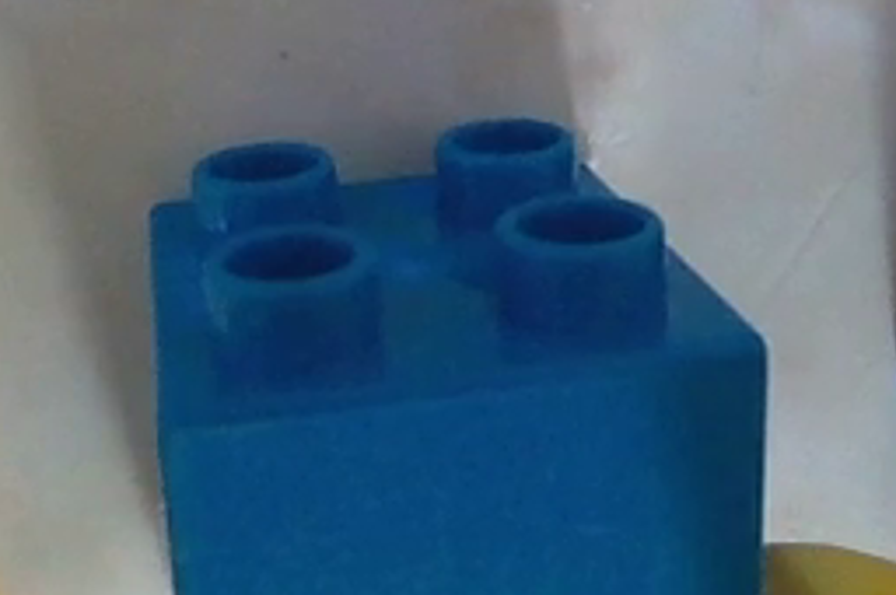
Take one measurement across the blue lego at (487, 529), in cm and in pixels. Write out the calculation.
Actual size ≈ 3.2 cm
Opposite edges: (174, 543), (758, 517)
Size in the image = √((758 − 174)² + (543 − 517)²) = 585 px
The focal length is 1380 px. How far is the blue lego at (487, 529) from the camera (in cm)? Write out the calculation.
Depth = focal length × actual size ÷ size in the image = 1380 × 3.2 ÷ 585 = 7.5 cm
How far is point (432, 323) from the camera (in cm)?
7.9
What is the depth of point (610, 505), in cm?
7.5
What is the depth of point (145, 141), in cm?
9.5
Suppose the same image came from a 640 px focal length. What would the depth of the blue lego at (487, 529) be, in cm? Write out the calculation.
Depth = focal length × actual size ÷ size in the image = 640 × 3.2 ÷ 585 = 3.5 cm
